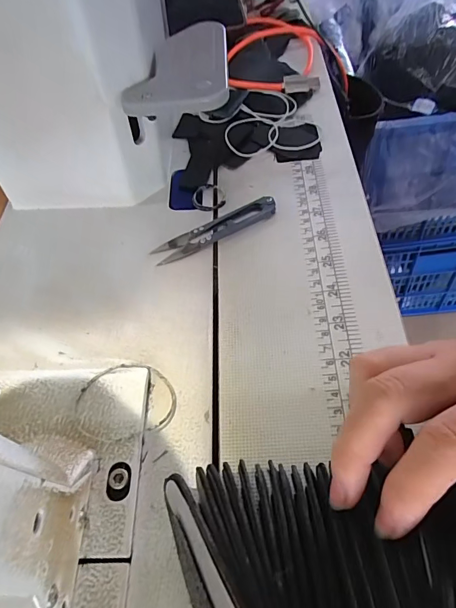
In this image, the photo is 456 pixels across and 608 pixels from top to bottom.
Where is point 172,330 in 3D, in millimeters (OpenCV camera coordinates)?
(-37, 18, 263)

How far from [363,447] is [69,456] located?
5.63 inches

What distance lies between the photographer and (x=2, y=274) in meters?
0.29

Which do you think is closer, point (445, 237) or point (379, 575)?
point (379, 575)

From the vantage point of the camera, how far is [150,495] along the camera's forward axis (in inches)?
8.19

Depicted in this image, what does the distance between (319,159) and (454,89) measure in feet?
1.36

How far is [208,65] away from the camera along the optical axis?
269 mm

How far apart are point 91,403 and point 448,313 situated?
1.02 meters

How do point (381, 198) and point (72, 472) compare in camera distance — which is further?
point (381, 198)

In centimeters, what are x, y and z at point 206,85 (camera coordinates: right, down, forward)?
(-1.4, -14.1, 25.4)

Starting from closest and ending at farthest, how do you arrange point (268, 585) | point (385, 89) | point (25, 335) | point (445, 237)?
point (268, 585)
point (25, 335)
point (385, 89)
point (445, 237)

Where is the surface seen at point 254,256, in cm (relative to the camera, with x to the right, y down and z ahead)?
(2.0, -3.6, 29.5)

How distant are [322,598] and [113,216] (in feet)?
0.95

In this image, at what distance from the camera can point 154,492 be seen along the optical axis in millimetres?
209

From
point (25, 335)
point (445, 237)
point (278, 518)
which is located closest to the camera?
point (278, 518)

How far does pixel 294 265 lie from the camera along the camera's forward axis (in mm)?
285

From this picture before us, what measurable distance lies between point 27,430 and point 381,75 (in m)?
0.69

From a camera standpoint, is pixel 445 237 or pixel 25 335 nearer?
pixel 25 335

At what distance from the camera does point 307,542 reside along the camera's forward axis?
0.488 feet

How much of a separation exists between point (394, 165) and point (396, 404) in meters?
0.63

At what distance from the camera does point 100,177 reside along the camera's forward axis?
1.007ft

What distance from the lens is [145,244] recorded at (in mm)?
309

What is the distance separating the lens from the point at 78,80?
24.6cm
